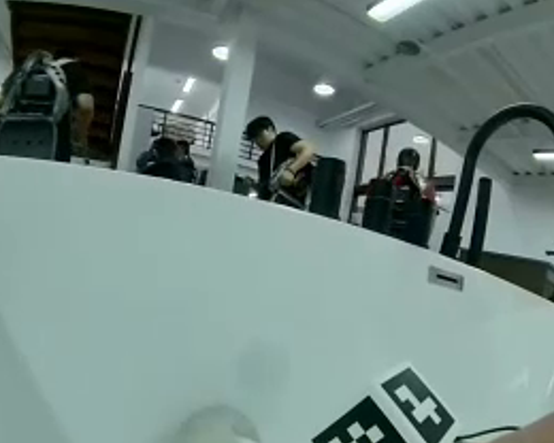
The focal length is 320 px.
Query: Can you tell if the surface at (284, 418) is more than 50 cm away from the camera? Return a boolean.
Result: false
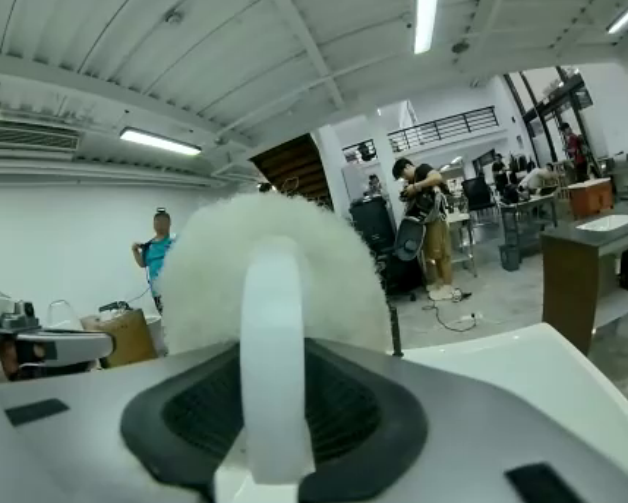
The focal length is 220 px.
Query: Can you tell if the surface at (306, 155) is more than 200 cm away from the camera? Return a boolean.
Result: true
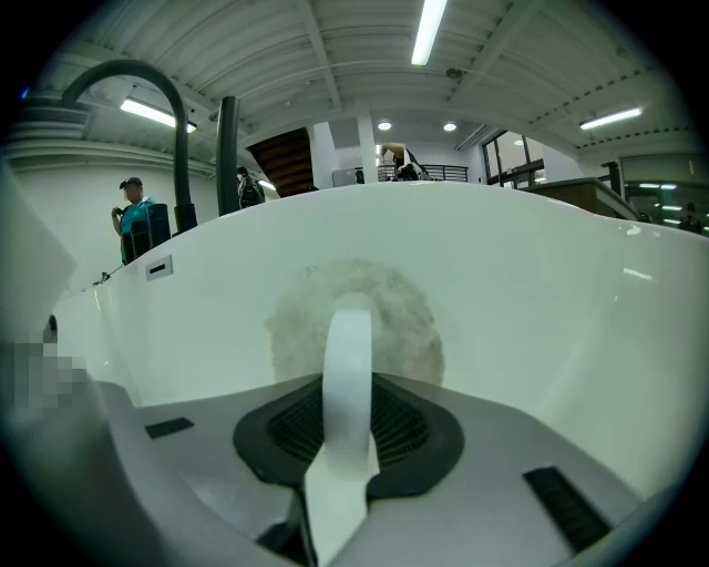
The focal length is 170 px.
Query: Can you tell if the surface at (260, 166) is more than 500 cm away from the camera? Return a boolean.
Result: false
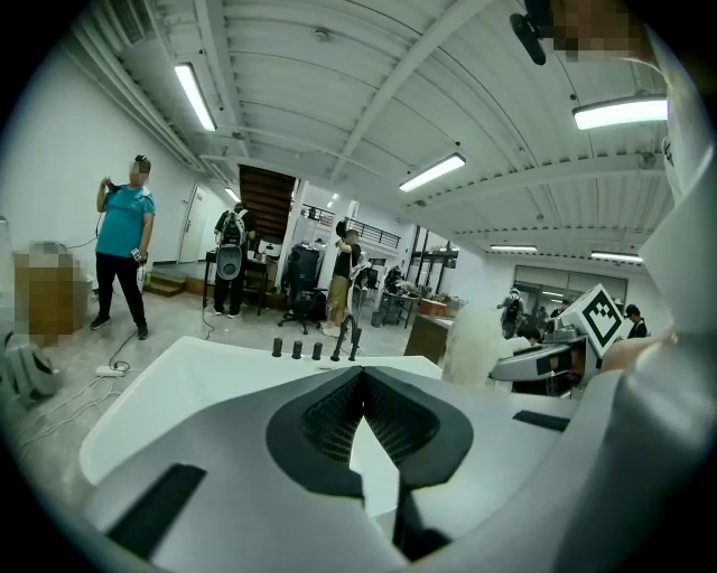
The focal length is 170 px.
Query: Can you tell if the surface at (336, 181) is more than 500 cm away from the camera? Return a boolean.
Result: false
